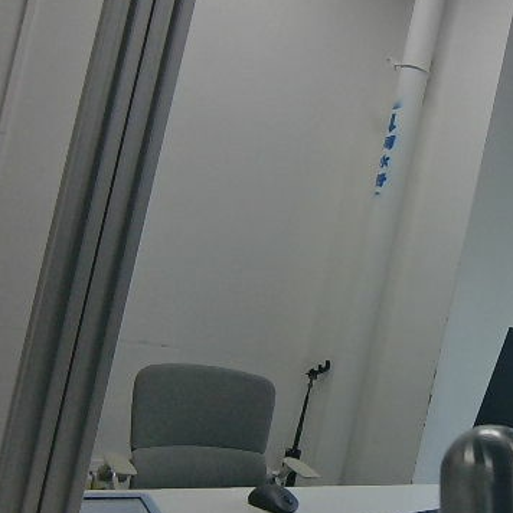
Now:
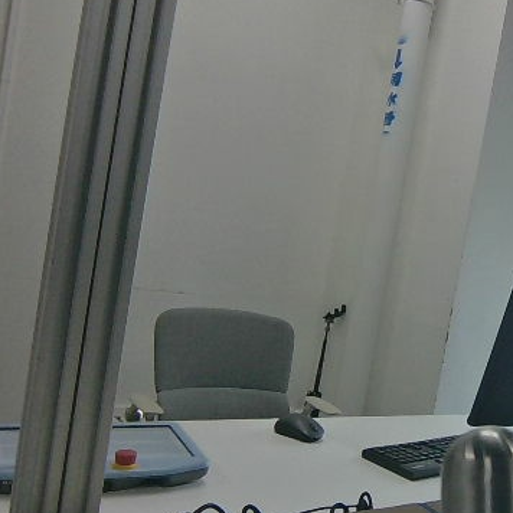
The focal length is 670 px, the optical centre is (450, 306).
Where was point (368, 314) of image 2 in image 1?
[351, 372]
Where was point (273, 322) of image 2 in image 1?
[254, 379]
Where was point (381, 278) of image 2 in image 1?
[366, 336]
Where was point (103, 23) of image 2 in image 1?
[92, 134]
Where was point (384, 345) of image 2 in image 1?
[366, 403]
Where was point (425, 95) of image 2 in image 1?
[417, 159]
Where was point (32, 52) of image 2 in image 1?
[30, 106]
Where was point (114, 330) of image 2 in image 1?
[84, 434]
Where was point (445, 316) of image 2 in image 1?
[429, 377]
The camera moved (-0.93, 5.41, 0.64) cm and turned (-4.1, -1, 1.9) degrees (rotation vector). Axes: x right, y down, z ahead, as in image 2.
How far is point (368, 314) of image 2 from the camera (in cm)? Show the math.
Match in image 1: (351, 372)
Lens distortion: small
With the camera's turn undone = (351, 372) rotated by (4.1, 1, -1.9) degrees = (365, 327)
Shift in y = 327 - 314 = 13 px
Pixels from centre = 327 - 306 = 21 px
Depth = (focal length · move down - pixels from centre · move ahead) / shift = (670 · 5.41 - 21 · 0.64) / 13 = (3624.7 - 13.44) / 13 = 3611.26 / 13 = 277.8 cm
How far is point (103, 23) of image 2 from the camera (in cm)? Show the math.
Match in image 1: (92, 134)
Lens distortion: small
With the camera's turn undone = (92, 134) rotated by (4.1, 1, -1.9) degrees = (93, 96)
Shift in y = 96 - 23 = 73 px
Pixels from centre = 96 - 306 = -210 px
Depth = (focal length · move down - pixels from centre · move ahead) / shift = (670 · 5.41 - (-210) · 0.64) / 73 = (3624.7 - (-134.4)) / 73 = 3759.1 / 73 = 51.5 cm
